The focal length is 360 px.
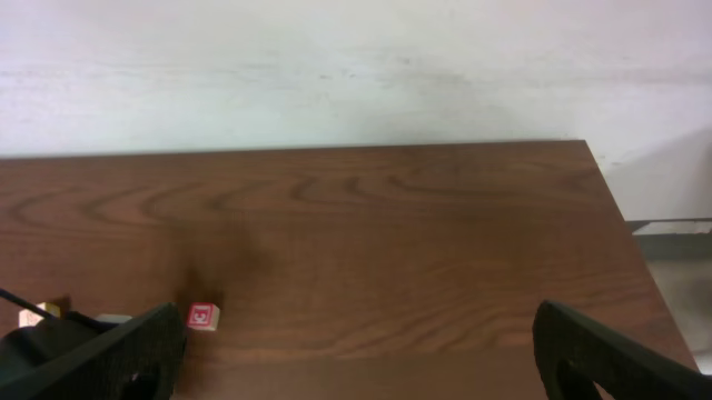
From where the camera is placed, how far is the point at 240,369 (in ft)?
1.55

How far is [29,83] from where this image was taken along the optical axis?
540 millimetres

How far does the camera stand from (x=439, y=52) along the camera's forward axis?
0.54 meters

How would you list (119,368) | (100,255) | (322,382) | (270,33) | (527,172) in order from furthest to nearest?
(527,172) → (100,255) → (270,33) → (322,382) → (119,368)

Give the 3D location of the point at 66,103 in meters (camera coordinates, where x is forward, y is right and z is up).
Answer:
(0.573, -0.460, 0.151)

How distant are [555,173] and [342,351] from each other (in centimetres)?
48.4

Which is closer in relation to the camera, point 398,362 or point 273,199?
point 398,362

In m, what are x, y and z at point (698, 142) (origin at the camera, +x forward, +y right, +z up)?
(0.724, 0.699, 0.112)

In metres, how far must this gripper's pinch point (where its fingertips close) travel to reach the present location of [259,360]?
0.44

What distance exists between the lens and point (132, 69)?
53.1 centimetres

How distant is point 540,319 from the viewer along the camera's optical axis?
9.0cm

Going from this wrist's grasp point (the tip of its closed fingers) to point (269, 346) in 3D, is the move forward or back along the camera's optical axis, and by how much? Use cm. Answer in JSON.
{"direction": "forward", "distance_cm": 39.3}

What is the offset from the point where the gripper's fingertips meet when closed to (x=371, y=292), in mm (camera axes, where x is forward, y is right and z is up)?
(434, 27, -104)

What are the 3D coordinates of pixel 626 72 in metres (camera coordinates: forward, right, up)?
(0.579, 0.444, 0.203)

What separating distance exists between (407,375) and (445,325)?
0.09 m

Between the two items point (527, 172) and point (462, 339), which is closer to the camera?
point (462, 339)

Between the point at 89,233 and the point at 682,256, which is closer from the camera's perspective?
the point at 89,233

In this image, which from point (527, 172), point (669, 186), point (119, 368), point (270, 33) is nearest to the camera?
point (119, 368)

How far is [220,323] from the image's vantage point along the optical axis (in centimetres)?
50.0

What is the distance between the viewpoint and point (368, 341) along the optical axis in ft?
1.62

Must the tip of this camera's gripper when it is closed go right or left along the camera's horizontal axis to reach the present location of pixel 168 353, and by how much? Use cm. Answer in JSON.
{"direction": "left", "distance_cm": 4.7}

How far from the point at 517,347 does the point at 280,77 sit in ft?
1.72

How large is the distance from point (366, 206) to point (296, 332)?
0.23m

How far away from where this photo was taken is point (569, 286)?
0.54 metres

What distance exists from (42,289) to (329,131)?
19.47 inches

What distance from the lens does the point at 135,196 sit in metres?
0.59

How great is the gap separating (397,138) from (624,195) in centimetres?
61.1
